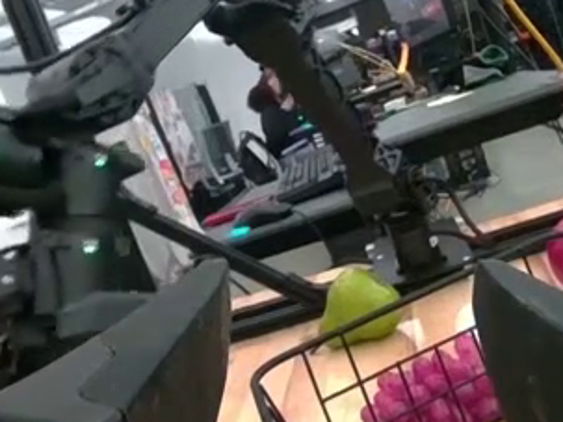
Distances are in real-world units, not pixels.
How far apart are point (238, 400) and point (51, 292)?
33.7cm

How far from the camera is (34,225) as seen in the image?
0.387 meters

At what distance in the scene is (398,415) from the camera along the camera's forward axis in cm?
43.6

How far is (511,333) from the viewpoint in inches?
3.56

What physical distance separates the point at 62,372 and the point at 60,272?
1.060 ft

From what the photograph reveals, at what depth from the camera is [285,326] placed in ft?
2.578

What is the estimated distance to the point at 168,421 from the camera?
7.2 centimetres

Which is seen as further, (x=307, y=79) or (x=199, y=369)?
(x=307, y=79)

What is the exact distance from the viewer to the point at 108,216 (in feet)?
1.307

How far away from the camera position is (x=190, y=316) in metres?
0.081

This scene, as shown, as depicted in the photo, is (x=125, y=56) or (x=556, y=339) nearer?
(x=556, y=339)

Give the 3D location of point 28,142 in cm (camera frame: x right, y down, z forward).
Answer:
(-15.5, -4.3, 37.3)

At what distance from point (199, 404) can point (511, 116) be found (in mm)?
1112

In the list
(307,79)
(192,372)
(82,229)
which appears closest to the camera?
(192,372)

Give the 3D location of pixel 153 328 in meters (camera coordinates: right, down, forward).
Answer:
(-0.016, 0.015, 0.078)

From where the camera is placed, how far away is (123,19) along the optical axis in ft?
1.516

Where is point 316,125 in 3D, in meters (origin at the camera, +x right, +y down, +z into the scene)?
(0.041, -0.099, 0.685)

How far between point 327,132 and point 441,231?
21.7 centimetres

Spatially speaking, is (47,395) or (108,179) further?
(108,179)

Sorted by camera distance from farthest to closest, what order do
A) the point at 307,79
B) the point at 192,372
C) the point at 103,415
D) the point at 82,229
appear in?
the point at 307,79 > the point at 82,229 > the point at 192,372 > the point at 103,415

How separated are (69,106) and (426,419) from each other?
0.327m

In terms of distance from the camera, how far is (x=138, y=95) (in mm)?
423

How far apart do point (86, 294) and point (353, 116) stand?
0.399 m
